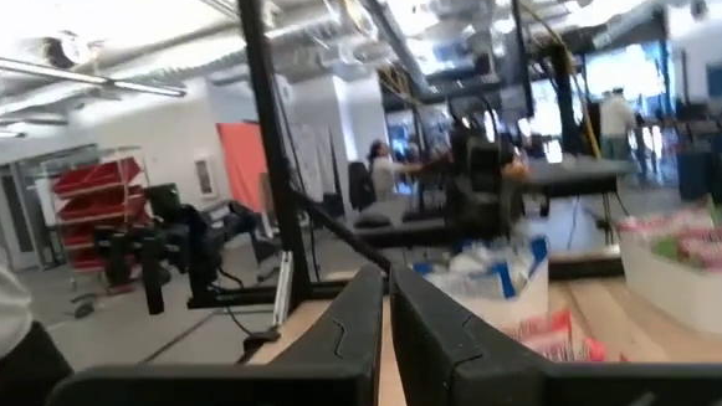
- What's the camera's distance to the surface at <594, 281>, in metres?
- The camera is 0.69 meters from the surface at <594, 281>.
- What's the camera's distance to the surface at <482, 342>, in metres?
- The camera is 0.06 meters from the surface at <482, 342>.
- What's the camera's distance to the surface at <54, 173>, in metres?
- The camera is 5.02 meters from the surface at <54, 173>.
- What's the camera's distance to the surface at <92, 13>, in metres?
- The camera is 3.97 meters from the surface at <92, 13>.
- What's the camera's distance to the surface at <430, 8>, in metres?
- The camera is 4.84 meters from the surface at <430, 8>.
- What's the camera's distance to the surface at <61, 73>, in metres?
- The camera is 4.35 meters from the surface at <61, 73>.
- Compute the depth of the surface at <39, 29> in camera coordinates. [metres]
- Somewhere near 3.94 meters.
